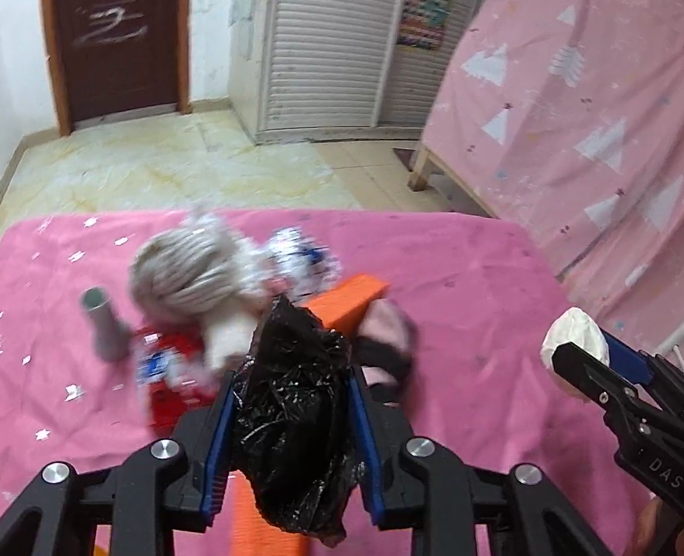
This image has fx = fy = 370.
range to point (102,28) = 1.44 m
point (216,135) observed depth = 1.93 m
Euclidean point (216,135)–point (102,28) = 1.05 m
